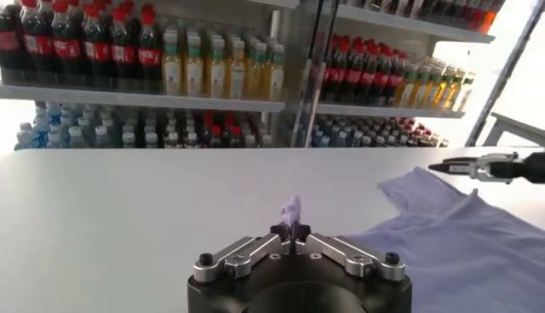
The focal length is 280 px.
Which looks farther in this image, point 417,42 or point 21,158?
point 417,42

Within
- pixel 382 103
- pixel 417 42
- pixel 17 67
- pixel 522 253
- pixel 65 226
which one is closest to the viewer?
pixel 65 226

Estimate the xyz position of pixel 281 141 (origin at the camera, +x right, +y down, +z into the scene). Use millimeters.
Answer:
(37, -82, 1178)

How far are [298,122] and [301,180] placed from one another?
1.950 ft

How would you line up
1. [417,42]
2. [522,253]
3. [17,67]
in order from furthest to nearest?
1. [417,42]
2. [17,67]
3. [522,253]

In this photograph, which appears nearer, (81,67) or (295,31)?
(81,67)

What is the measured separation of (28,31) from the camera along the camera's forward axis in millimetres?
746

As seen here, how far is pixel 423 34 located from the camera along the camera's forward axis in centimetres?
153.0

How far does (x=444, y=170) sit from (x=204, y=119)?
844 millimetres

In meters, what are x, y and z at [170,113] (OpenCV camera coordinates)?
(-0.416, -0.194, 1.145)

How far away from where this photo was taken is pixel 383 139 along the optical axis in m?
1.31

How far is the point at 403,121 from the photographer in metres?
1.46

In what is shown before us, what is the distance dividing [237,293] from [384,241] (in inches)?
10.59

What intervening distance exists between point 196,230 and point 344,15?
95.9cm

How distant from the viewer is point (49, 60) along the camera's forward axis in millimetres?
796

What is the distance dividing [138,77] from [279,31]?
621 mm

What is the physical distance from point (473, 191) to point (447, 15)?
1.02 m

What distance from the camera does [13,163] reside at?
375 millimetres

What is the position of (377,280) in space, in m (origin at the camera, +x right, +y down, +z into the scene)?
(0.059, 0.067, 0.158)

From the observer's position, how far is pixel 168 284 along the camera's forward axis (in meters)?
0.26

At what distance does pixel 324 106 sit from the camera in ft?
3.66

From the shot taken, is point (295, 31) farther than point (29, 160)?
Yes

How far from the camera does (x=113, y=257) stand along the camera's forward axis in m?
0.28
